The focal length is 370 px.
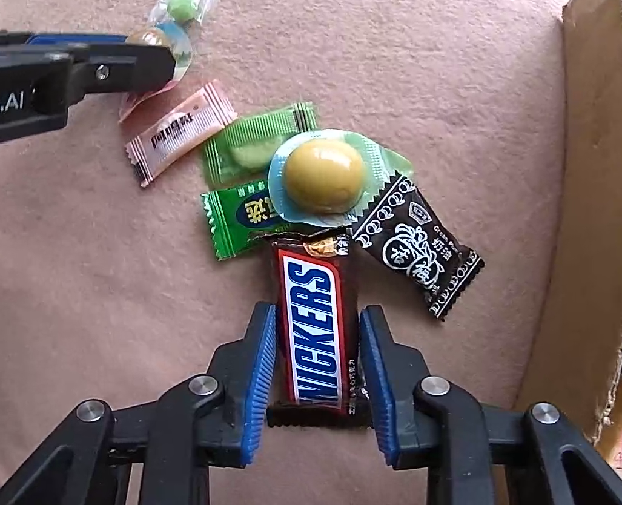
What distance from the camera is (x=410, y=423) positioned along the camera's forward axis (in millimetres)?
72

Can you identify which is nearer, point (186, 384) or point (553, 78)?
point (186, 384)

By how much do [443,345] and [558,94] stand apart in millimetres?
121

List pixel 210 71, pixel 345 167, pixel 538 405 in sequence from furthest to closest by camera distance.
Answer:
pixel 210 71, pixel 345 167, pixel 538 405

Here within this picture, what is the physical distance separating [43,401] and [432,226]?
0.658 ft

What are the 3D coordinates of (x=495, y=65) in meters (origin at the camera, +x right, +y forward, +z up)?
(0.080, 0.132, 0.079)

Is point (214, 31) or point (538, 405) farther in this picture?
point (214, 31)

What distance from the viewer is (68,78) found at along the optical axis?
0.223 feet

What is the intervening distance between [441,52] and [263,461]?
186mm

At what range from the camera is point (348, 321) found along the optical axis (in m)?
0.116

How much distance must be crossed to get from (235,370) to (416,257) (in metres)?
0.071

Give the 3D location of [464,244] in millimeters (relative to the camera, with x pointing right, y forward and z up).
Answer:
(58, 133, 2)

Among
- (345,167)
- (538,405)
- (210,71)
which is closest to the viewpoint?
(538,405)

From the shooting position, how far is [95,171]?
144 mm

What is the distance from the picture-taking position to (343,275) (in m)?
0.116

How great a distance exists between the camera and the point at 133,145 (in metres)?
0.142

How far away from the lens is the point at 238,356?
0.303ft

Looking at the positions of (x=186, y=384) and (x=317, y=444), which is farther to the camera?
(x=317, y=444)

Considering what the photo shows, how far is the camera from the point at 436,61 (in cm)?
13.4

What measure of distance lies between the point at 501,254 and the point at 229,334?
0.359 ft

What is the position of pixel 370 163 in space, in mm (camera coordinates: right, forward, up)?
(21, 128, 31)

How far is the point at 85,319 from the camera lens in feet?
0.470

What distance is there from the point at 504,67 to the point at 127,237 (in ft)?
0.582
